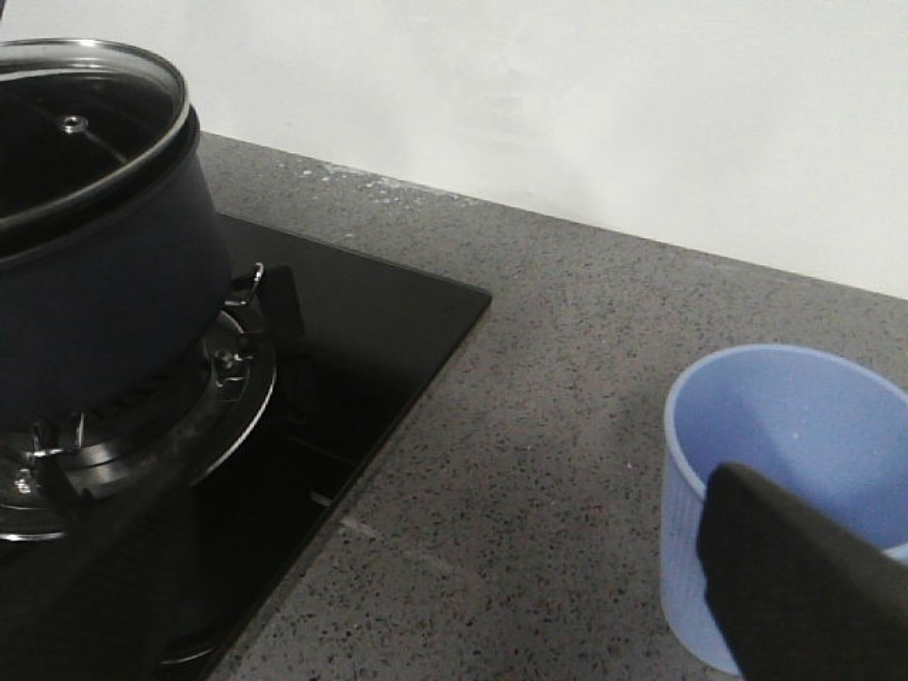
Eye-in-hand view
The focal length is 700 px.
(1) If the camera image were mistakenly flipped horizontally, would the pale blue ribbed cup appear to the left or right of the gripper?
Solution: Left.
(2) Which image half, right or left, should the arm drop a lid in so it is on the other side from the pale blue ribbed cup?
Solution: Left.
(3) Turning the image 90 degrees counterclockwise, in which half would the pot located at 115,263 land, bottom or top?
Solution: Bottom.
